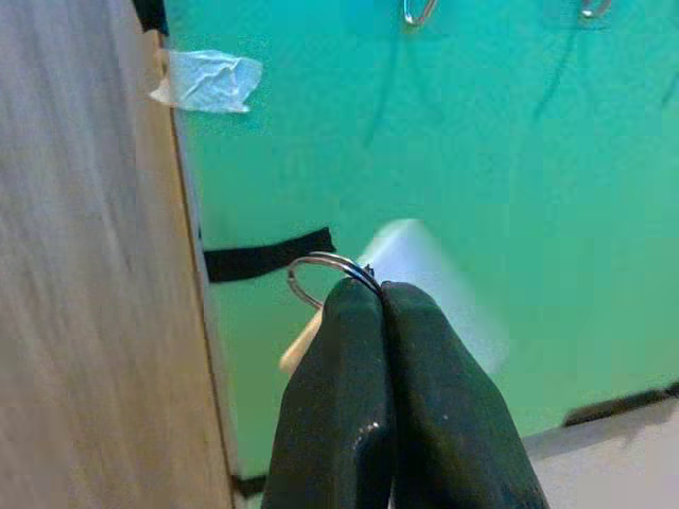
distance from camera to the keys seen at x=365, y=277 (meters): 0.105
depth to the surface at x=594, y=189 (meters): 0.252
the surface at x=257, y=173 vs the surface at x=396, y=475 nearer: surface at x=396, y=475
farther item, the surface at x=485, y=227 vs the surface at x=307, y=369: surface at x=485, y=227
